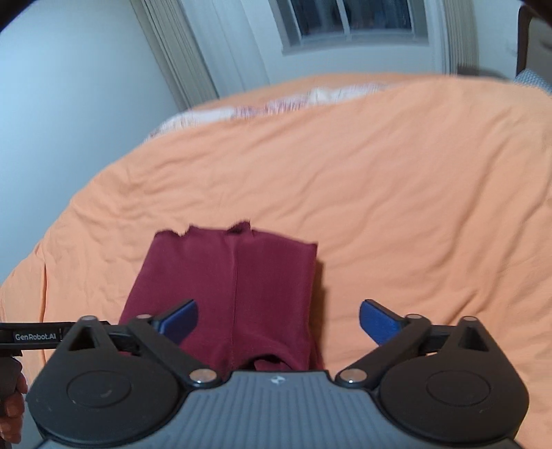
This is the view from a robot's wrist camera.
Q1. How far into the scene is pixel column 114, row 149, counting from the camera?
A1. 1751 millimetres

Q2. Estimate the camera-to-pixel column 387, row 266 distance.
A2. 291 millimetres

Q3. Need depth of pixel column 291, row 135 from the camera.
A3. 534 millimetres

